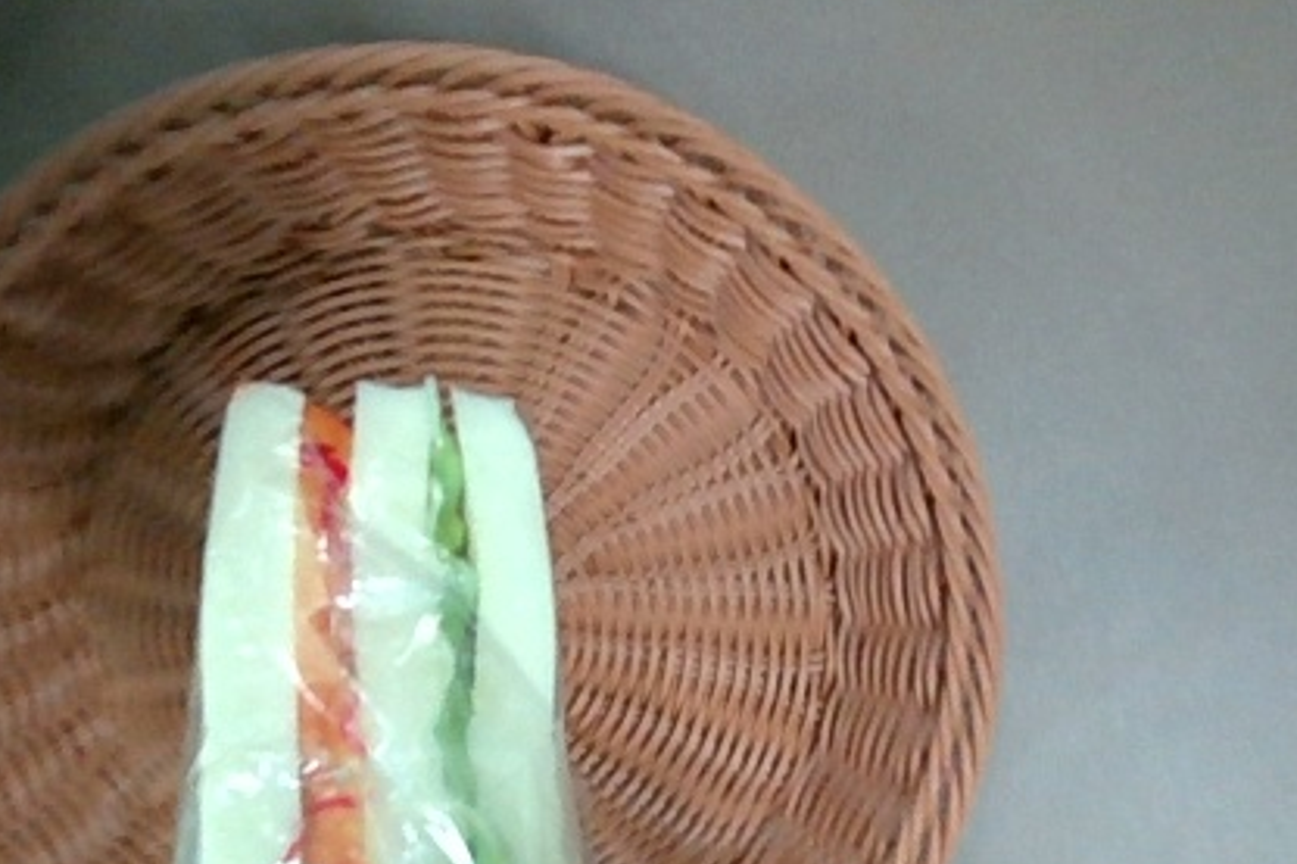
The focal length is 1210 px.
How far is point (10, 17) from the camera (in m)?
0.33
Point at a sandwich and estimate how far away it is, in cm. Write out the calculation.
Pixel: (378, 743)
Opposite edges: (197, 739), (562, 739)
Size in the image = 562 - 197 = 365 px
Real size ~ 4.6 cm
Depth = focal length * real size / size in the image = 1210 * 4.6 / 365 = 15.2 cm
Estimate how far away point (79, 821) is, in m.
0.34
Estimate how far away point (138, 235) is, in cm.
30.3
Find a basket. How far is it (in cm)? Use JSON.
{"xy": [759, 587], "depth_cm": 34.7}
